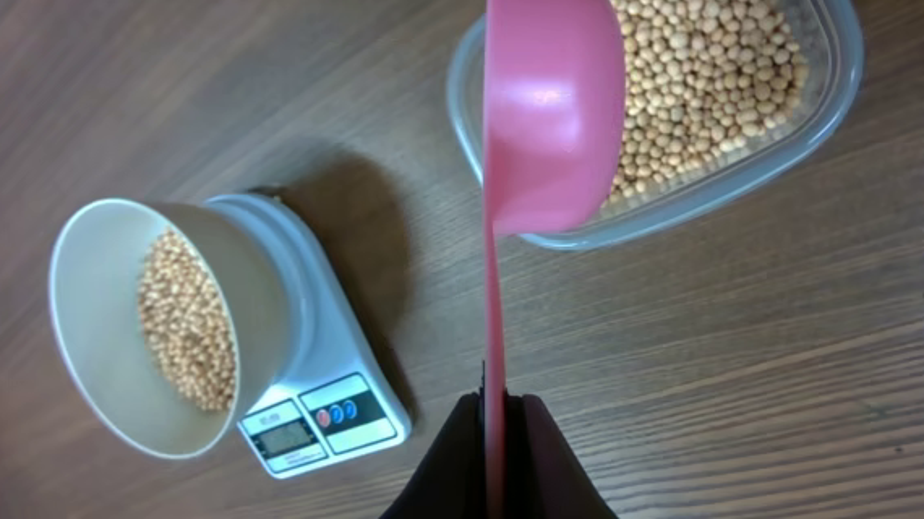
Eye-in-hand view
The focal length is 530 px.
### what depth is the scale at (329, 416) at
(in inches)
About 15.2 inches from the camera.

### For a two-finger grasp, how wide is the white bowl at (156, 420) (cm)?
Just about 16.4 centimeters.

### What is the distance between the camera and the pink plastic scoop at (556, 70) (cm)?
The camera is 12.2 centimeters from the pink plastic scoop at (556, 70).

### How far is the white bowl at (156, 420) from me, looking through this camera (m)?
0.357 meters.

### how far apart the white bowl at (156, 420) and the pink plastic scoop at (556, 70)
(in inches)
15.1 inches

